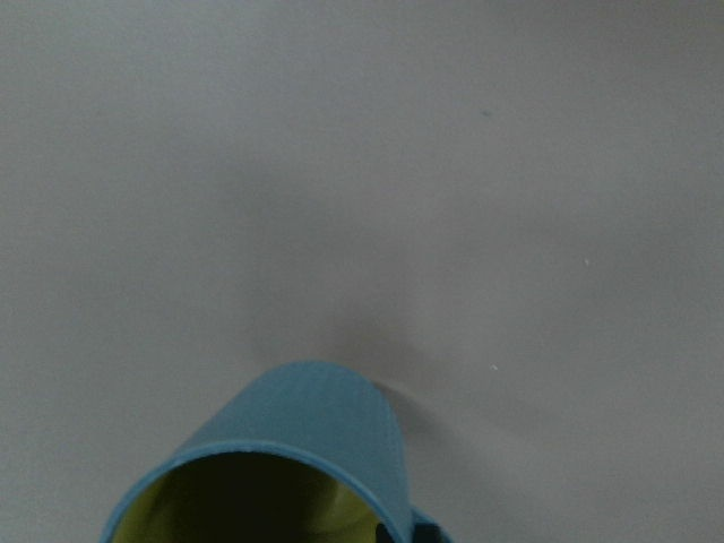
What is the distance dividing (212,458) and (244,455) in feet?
0.067

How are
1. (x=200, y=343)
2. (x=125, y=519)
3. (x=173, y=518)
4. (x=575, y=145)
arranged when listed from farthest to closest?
(x=200, y=343), (x=575, y=145), (x=173, y=518), (x=125, y=519)

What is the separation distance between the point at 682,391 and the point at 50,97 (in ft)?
1.050

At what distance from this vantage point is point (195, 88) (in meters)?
0.237

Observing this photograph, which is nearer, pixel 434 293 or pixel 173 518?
pixel 173 518

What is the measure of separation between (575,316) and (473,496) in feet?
0.325

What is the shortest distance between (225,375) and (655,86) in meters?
0.231

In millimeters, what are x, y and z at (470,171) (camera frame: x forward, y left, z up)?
(229, -47, 43)

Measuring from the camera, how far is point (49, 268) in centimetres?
25.8

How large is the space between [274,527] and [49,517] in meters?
0.149

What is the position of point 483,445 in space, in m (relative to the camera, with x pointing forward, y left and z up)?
(0.247, -0.057, -0.083)

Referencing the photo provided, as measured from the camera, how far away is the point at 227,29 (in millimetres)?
231

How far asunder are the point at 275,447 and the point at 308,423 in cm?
2.0

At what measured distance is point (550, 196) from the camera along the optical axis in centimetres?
22.7

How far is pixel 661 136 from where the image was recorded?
21.9 cm

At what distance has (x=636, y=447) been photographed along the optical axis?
239 mm

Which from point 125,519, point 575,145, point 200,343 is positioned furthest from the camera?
point 200,343

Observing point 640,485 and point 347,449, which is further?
point 640,485

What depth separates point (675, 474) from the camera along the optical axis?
0.785 feet

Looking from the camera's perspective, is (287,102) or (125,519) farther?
(287,102)

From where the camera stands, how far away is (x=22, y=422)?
273 millimetres

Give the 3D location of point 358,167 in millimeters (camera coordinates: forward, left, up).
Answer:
(234, 2, 46)

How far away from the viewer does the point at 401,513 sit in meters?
0.144
